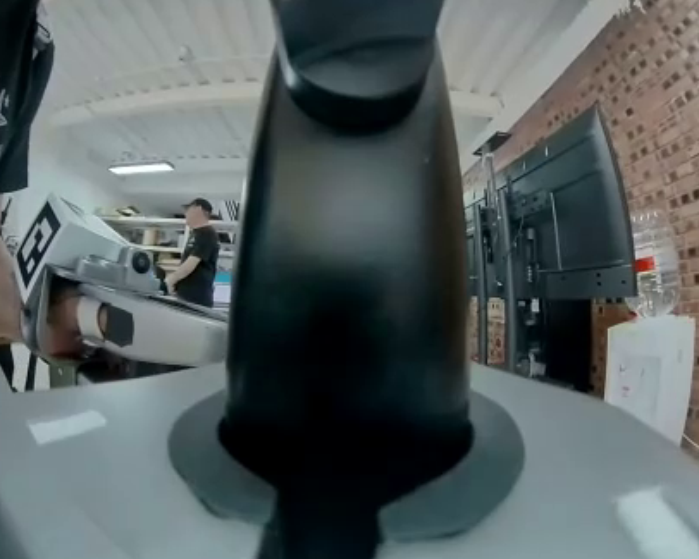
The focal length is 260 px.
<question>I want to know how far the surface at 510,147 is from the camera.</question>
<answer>I'd estimate 1.64 metres.</answer>
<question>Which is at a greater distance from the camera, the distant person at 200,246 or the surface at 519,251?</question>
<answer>the distant person at 200,246</answer>
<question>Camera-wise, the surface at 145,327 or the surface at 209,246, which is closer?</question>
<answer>The surface at 145,327, I think.</answer>
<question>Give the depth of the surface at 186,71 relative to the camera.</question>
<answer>The surface at 186,71 sits about 1.46 metres away.</answer>
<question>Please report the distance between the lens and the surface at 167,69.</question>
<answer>That's 1.41 metres.</answer>
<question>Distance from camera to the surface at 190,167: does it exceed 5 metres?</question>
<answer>no</answer>
